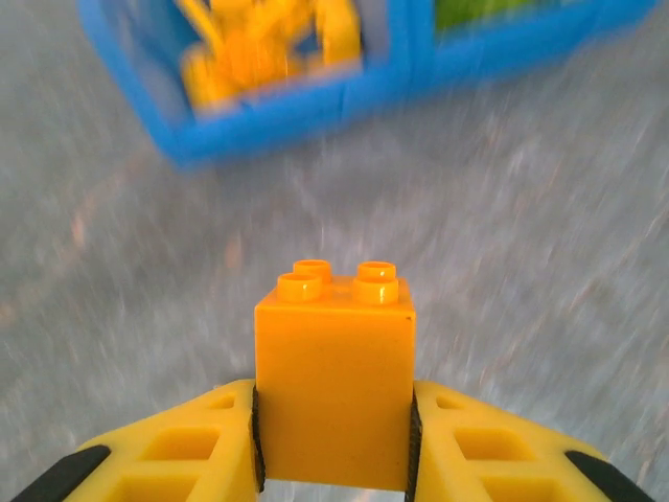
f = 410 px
How far away does the point at column 181, row 29 sit from the point where this was shot?
A: 13.9 centimeters B: 129.1 centimeters C: 61.4 centimeters D: 29.2 centimeters
Answer: D: 29.2 centimeters
I'd like to know which is nearer the camera: the point at column 439, row 390 or the point at column 476, row 111.
A: the point at column 439, row 390 B: the point at column 476, row 111
Answer: A: the point at column 439, row 390
What's the camera's distance to the point at column 499, row 246?
A: 47.2 centimeters B: 26.7 centimeters C: 83.6 centimeters D: 15.1 centimeters
Answer: B: 26.7 centimeters
If I'm looking through this camera, how far away is the point at column 544, row 25?
A: 23.3 centimeters B: 65.3 centimeters C: 14.0 centimeters D: 39.0 centimeters
Answer: A: 23.3 centimeters
How far are the point at column 439, row 390 and the point at column 476, row 111 from each other?
A: 99.6 centimeters B: 49.8 centimeters C: 12.5 centimeters D: 24.9 centimeters
Answer: D: 24.9 centimeters
